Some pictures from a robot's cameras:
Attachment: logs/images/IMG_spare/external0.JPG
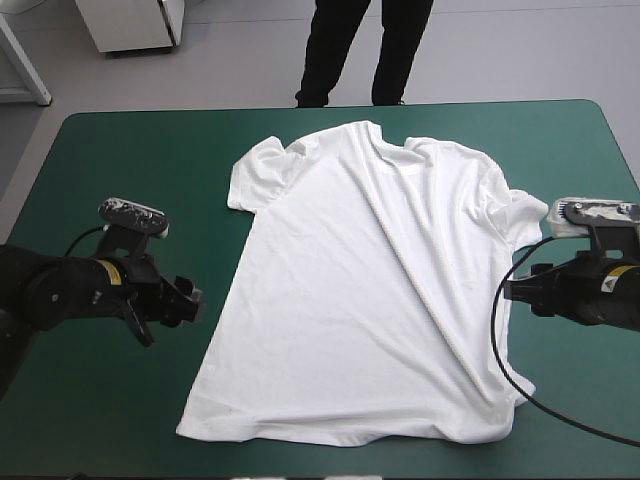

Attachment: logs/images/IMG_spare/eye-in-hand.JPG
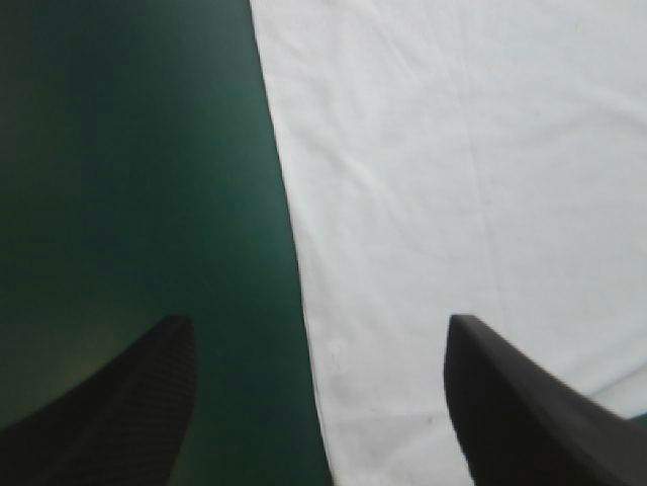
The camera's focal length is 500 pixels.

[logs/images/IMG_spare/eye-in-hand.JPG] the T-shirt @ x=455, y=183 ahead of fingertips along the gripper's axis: 8.5 inches
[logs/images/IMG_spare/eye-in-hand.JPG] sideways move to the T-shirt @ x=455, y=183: Right by 3.6 inches
